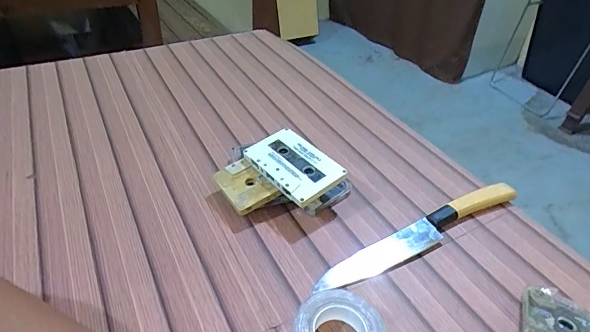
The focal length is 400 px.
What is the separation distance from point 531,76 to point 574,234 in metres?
1.295

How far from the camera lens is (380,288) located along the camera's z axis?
1.152 ft

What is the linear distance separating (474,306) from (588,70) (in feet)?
6.927

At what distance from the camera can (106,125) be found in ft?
1.784

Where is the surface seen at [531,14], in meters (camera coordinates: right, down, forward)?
(1.347, -0.861, 2.268)

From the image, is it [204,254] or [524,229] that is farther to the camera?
[524,229]

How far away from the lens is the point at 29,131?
52.1 cm

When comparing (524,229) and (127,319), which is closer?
(127,319)

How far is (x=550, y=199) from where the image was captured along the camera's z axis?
157.2 cm

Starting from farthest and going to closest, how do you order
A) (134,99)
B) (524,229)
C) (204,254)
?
(134,99), (524,229), (204,254)

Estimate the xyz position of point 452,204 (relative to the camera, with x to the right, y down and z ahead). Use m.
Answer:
(0.167, 0.041, 0.424)

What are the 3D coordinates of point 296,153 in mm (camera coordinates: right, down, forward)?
(2, -13, 436)

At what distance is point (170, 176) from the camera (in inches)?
18.10

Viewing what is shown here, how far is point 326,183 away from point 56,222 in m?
0.278

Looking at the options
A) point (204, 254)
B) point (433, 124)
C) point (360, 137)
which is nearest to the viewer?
point (204, 254)

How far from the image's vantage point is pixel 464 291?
0.356m

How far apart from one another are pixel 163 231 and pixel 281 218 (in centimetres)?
11.9

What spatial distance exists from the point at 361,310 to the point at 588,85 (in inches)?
85.49

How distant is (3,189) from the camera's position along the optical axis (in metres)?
0.435

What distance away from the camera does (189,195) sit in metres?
0.438

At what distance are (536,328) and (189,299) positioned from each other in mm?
275

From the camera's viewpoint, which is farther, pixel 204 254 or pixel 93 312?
pixel 204 254

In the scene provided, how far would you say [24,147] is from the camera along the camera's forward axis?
1.621 feet
